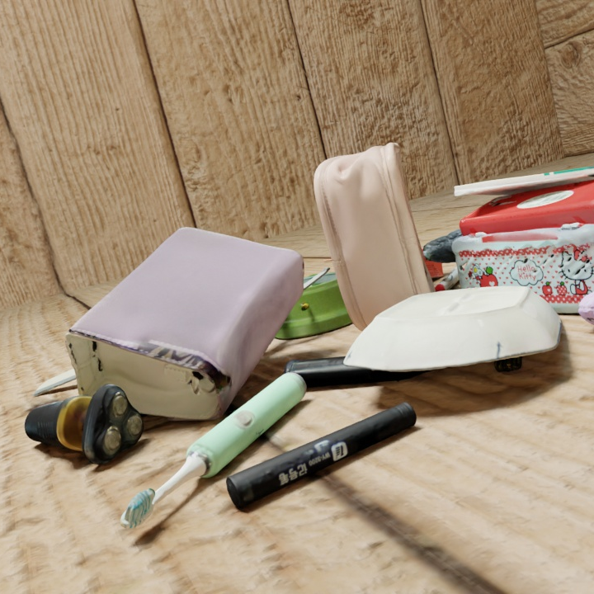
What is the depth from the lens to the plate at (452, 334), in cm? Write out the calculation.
Edges: (346, 352), (560, 328)
Real size across the view ≈ 17.9 cm
Size in the image = √((560 − 346)² + (352 − 328)²) = 215 px
Focal length ≈ 760 px
Depth = focal length × real size ÷ size in the image = 760 × 17.9 ÷ 215 = 63.3 cm
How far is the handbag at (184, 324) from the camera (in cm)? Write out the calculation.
Edges: (71, 326), (280, 326)
Real size across the view ≈ 19.5 cm
Size in the image = 280 − 71 = 209 px
Depth = focal length × real size ÷ size in the image = 760 × 19.5 ÷ 209 = 70.9 cm
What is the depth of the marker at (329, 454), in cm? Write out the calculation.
Edges: (229, 496), (413, 407)
Real size across the view ≈ 12.8 cm
Size in the image = √((413 − 229)² + (496 − 407)²) = 204 px
Depth = focal length × real size ÷ size in the image = 760 × 12.8 ÷ 204 = 47.7 cm
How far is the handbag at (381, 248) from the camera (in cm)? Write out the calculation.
Edges: (329, 158), (370, 322)
Real size across the view ≈ 19.2 cm
Size in the image = √((370 − 329)² + (322 − 158)²) = 169 px
Depth = focal length × real size ÷ size in the image = 760 × 19.2 ÷ 169 = 86.3 cm
